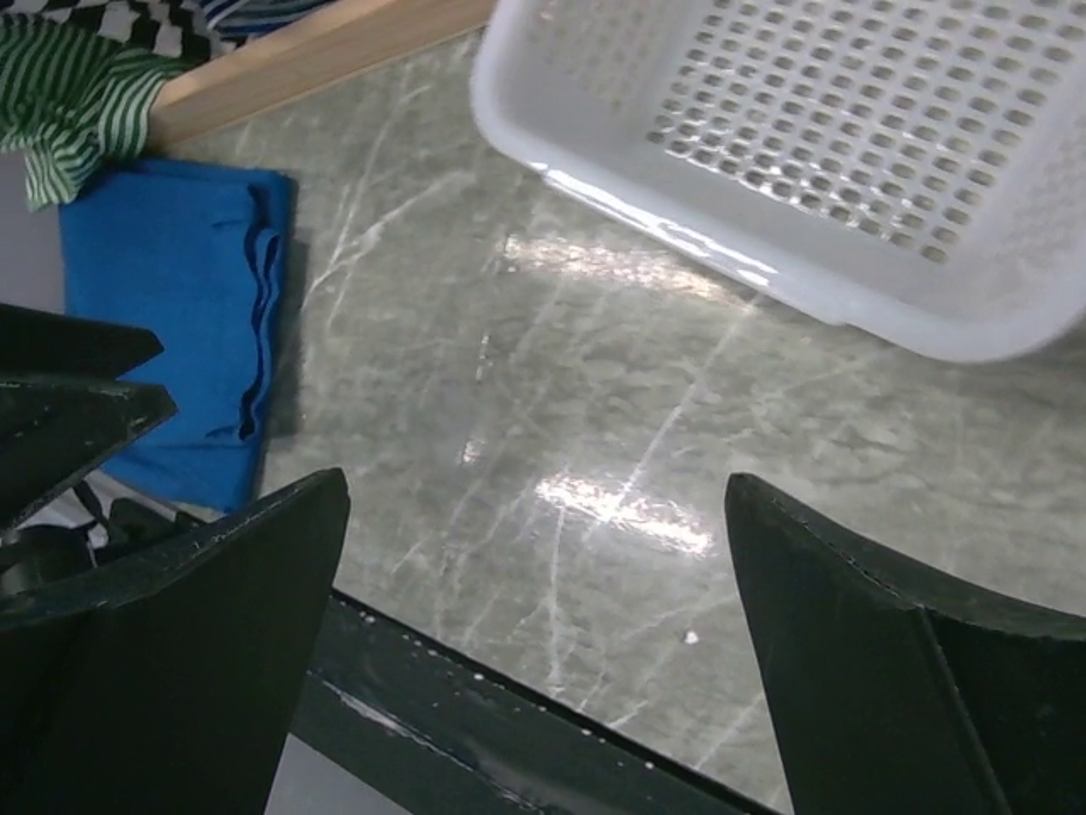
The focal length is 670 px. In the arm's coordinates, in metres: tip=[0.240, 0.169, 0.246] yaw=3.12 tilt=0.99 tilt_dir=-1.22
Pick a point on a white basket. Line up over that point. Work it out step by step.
White basket: at (873, 160)
Going straight down, the gripper lands at: (763, 444)
Offset right in the picture ≈ 0.055 m
Offset up in the picture ≈ 0.141 m
Picture right, in the arm's axes = (cos(yaw), sin(yaw)) = (cos(3.12), sin(3.12)) = (-1.000, 0.022)
Picture up, in the arm's axes = (-sin(yaw), cos(yaw)) = (-0.022, -1.000)
Move = offset right × picture right + offset up × picture up = 0.055 × (-1.000, 0.022) + 0.141 × (-0.022, -1.000) = (-0.058, -0.140) m
Target = tip + move = (0.240, 0.169) + (-0.058, -0.140) = (0.182, 0.029) m
Length of the move = √((-0.058)² + (-0.140)²) = 0.152 m
Lined up before moving (within 0.02 m)? 0.152 ≥ 0.02, so no
